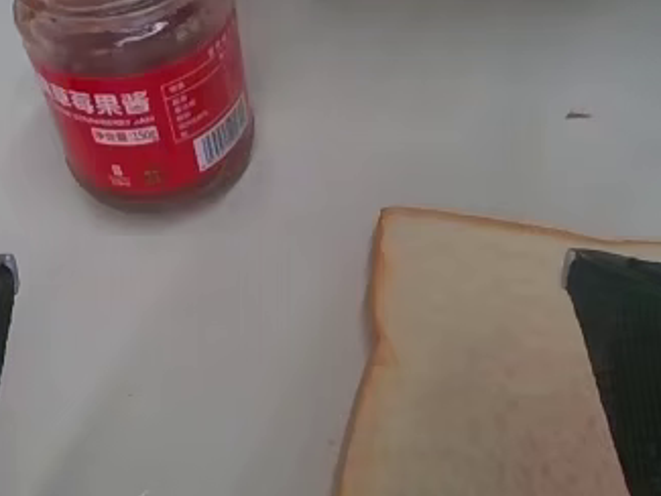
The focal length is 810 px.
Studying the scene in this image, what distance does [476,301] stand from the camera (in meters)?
0.21

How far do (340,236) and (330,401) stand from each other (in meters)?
0.05

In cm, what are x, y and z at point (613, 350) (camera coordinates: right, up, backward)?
(3.1, -1.1, -9.4)

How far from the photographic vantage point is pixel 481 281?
0.21 meters

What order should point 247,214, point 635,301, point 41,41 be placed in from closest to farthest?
1. point 635,301
2. point 41,41
3. point 247,214

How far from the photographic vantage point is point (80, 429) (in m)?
0.20

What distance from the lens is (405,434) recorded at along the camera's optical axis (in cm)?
19.1

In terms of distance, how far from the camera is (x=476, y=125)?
0.831 feet

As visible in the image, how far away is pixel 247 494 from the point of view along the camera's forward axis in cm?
18.7

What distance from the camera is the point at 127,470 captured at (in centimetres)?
19.0

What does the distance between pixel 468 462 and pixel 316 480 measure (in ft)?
0.11

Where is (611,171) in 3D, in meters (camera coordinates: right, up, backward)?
(0.079, 0.022, -0.242)

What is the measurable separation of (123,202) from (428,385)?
3.77 inches

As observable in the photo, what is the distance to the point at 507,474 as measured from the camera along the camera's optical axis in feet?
0.61

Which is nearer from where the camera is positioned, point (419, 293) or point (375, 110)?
point (419, 293)

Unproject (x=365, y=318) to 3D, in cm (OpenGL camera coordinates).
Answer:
(0.8, -1.8, -21.3)

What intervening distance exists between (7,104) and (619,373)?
0.23m

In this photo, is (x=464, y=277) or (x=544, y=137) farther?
(x=544, y=137)

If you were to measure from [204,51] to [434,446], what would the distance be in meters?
0.11

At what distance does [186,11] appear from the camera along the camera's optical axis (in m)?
0.19

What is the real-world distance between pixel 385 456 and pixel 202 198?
9.4 cm

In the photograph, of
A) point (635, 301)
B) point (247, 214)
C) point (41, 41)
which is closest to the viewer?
point (635, 301)

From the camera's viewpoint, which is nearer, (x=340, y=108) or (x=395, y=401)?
(x=395, y=401)
